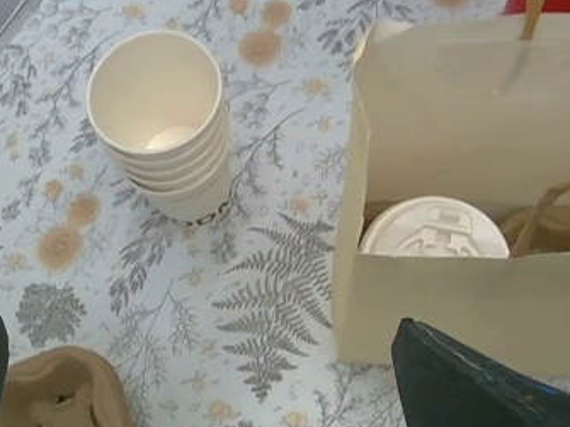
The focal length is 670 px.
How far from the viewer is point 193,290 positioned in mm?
555

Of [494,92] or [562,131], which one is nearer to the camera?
[494,92]

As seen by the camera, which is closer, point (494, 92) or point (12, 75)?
point (494, 92)

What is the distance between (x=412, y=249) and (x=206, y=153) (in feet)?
0.476

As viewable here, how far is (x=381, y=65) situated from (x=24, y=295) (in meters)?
0.386

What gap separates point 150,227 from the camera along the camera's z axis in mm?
578

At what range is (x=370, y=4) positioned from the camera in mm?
648

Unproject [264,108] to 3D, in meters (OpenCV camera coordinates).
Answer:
(-0.020, -0.095, 0.615)

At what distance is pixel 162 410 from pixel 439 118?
12.26 inches

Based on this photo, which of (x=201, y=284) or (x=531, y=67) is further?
(x=201, y=284)

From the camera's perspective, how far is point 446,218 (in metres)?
0.405

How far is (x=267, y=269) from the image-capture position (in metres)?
0.558

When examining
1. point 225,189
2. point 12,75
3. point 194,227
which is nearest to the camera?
point 225,189

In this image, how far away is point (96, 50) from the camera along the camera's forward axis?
0.650m

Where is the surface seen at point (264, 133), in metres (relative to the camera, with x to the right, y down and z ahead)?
(-0.019, -0.071, 0.605)

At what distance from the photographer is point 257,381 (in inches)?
20.62

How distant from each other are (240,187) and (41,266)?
0.621 ft

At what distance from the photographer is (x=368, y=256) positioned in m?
0.280

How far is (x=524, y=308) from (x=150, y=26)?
18.29 inches

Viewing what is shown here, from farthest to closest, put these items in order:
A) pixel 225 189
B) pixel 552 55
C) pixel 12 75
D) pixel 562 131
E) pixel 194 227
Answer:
1. pixel 12 75
2. pixel 194 227
3. pixel 225 189
4. pixel 562 131
5. pixel 552 55

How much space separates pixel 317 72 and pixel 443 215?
262mm

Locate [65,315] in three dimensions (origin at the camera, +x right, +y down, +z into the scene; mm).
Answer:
(-188, 87, 552)

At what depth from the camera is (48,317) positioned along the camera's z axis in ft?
1.812
